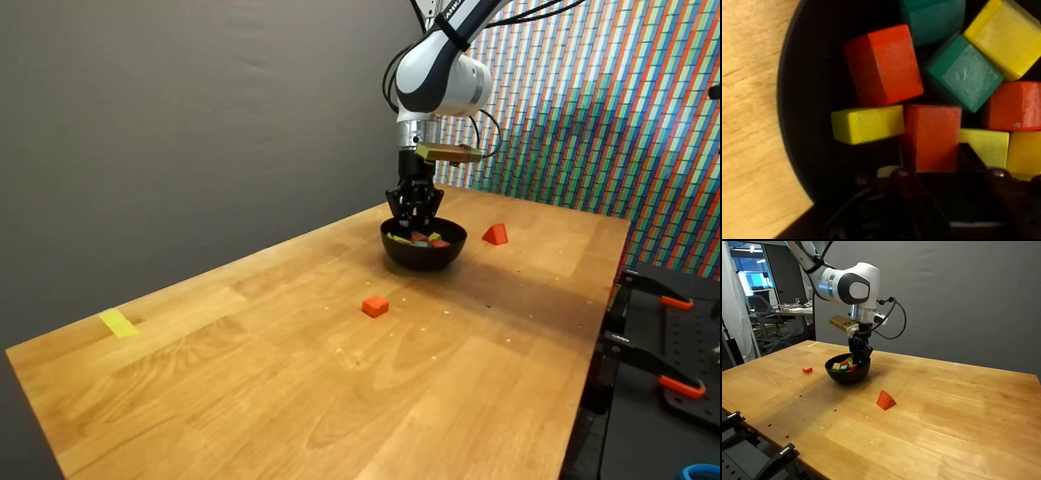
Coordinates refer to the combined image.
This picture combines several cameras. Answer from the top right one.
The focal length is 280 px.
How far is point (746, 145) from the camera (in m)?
0.189
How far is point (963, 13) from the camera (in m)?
0.152
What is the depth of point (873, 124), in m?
0.151
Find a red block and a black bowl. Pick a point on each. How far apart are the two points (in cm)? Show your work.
Red block: at (935, 139), depth ≈ 15.5 cm
Black bowl: at (806, 95), depth ≈ 15.0 cm
Difference across the image ≈ 7.4 cm
Depth difference = 15.5 − 15.0 = 0.5 cm
Total distance = √(difference across the image² + depth difference²) = √(7.4² + 0.5²) = 7.4 cm
